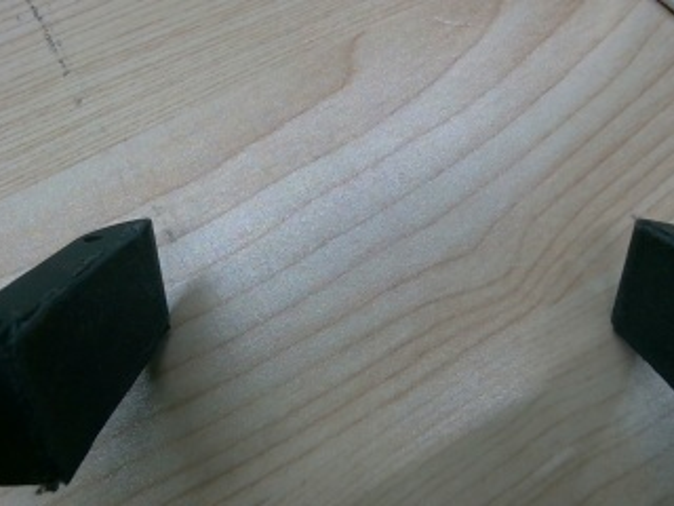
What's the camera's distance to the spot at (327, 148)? 11.3 centimeters
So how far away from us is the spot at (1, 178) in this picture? 11.3 centimeters
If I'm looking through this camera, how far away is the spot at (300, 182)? 11.0 centimeters
